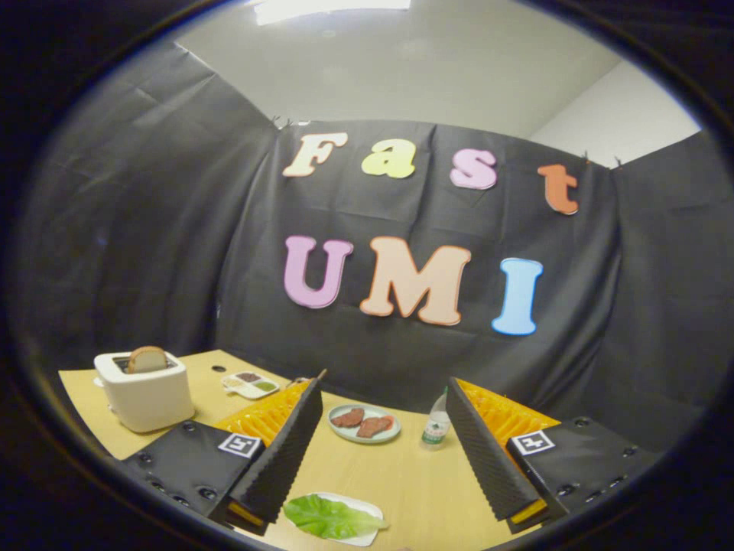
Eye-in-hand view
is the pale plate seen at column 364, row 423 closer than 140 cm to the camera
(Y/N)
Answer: Y
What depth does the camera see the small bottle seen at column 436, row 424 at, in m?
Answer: 0.459 m
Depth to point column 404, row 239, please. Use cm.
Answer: 95.1 cm
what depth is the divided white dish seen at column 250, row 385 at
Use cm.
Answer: 68.4 cm
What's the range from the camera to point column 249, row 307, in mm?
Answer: 1085 mm
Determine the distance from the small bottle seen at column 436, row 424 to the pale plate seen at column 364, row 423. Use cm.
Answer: 22.2 cm
